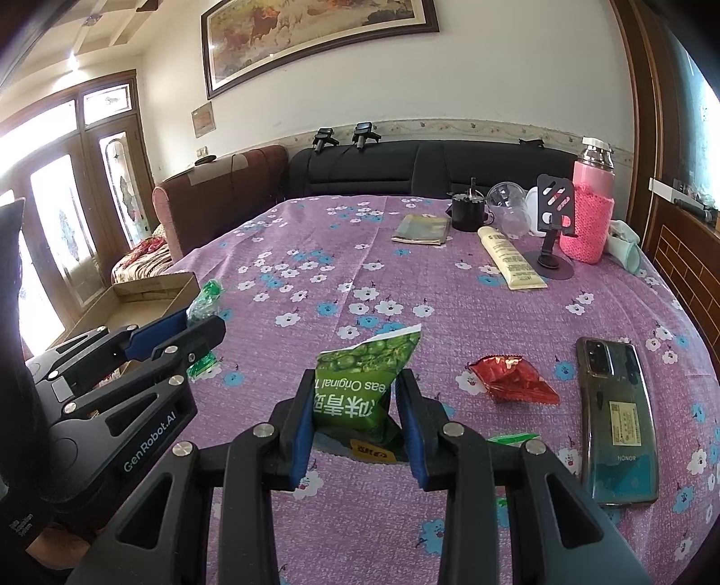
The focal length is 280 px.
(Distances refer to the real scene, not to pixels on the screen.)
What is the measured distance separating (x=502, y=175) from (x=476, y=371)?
1.303 meters

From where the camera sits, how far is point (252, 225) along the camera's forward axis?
1.870 feet

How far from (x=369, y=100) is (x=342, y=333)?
1668 mm

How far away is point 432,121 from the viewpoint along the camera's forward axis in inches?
50.79

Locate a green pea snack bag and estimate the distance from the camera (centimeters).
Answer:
[360, 387], 9.7 centimeters

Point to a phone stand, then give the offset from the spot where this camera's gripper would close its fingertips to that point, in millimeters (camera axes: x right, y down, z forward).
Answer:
(554, 225), offset (252, -139, 153)

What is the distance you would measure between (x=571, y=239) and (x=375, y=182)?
1213mm

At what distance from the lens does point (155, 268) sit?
1.492 metres

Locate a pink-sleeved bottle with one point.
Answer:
(592, 212)

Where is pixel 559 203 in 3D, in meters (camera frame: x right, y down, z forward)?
(0.261, -0.132, 0.274)

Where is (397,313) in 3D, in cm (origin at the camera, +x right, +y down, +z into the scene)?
(3.8, 0.9, 27.3)

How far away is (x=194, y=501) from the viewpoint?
0.163 ft

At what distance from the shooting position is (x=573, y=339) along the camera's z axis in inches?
8.04

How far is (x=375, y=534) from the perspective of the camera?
0.376ft

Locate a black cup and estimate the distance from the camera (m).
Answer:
(468, 212), 0.409 m

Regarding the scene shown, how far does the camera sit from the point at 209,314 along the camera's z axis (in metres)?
0.155

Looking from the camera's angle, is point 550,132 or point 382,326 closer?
point 382,326

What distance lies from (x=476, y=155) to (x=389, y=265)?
1.184 m

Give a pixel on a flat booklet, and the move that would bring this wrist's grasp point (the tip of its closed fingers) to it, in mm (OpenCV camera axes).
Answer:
[423,234], offset (100, -146, 287)

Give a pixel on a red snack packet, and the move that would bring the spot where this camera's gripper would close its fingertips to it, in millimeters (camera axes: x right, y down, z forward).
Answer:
[513,383], offset (101, 15, 28)

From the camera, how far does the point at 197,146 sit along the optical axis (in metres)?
1.981

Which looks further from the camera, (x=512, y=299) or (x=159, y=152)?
(x=159, y=152)

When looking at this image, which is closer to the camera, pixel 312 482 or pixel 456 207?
pixel 312 482
